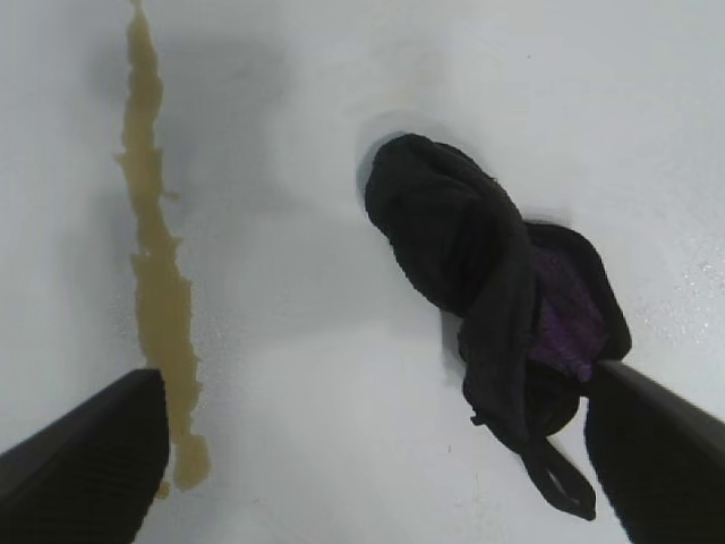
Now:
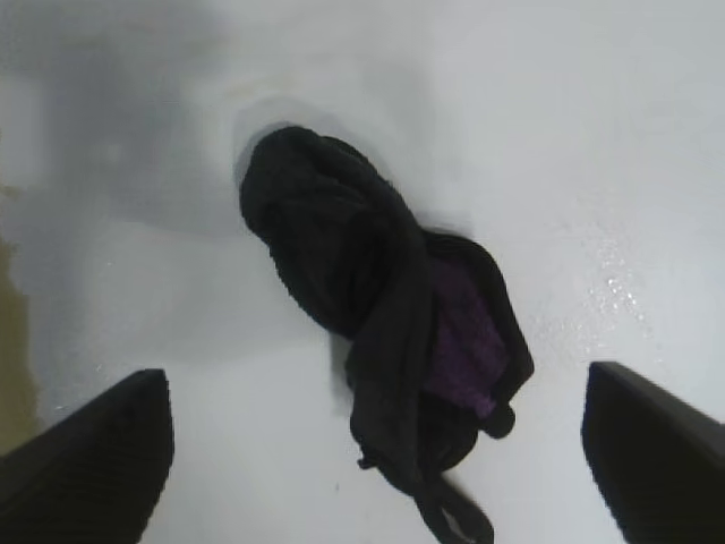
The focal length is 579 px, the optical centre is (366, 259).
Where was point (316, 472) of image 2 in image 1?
[430, 435]
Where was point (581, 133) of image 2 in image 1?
[673, 129]
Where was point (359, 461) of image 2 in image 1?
[472, 418]
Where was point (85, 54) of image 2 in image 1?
[235, 82]
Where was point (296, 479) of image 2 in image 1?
[412, 441]
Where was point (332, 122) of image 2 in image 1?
[441, 129]
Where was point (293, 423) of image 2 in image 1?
[410, 391]
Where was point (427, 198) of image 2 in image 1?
[528, 193]
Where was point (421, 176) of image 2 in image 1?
[523, 173]
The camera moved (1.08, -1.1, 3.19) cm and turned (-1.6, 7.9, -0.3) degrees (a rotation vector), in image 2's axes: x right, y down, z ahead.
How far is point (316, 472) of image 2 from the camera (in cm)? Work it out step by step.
Same point in image 1: (430, 435)
Lens distortion: small
With the camera's turn undone = (430, 435) rotated by (1.6, -7.9, 0.3) degrees = (349, 417)
Shift in y = 417 - 472 = -55 px
Pixels from centre = 417 - 259 = 158 px
Depth = (focal length * move down - pixels from centre * move ahead) / shift = (579 * (-1.1) - 158 * 3.19) / (-55) = (-636.9 - 504.02) / (-55) = -1140.92 / (-55) = 20.7 cm
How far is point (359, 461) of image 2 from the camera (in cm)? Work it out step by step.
Same point in image 1: (472, 418)
Lens distortion: small
With the camera's turn undone = (472, 418) rotated by (1.6, -7.9, 0.3) degrees = (390, 399)
Shift in y = 399 - 461 = -62 px
Pixels from centre = 399 - 259 = 140 px
Depth = (focal length * move down - pixels from centre * move ahead) / shift = (579 * (-1.1) - 140 * 3.19) / (-62) = (-636.9 - 446.6) / (-62) = -1083.5 / (-62) = 17.5 cm
